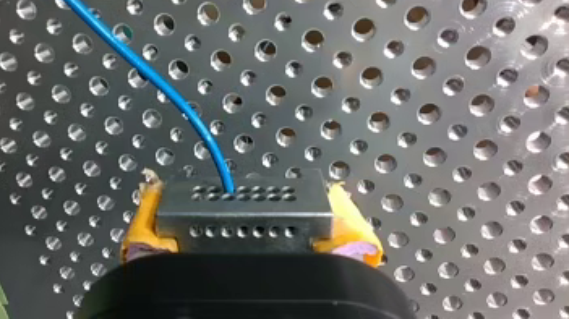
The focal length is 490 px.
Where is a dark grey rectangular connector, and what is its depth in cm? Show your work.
Location: (265, 219)
Edges: (158, 212), (331, 212)
Size in the image = 331 - 158 = 173 px
Actual size ≈ 4.3 cm
Depth = focal length * actual size / size in the image = 490 * 4.3 / 173 = 12.2 cm
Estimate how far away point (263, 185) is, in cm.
13.2
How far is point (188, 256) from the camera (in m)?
0.091
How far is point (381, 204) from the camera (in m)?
0.225
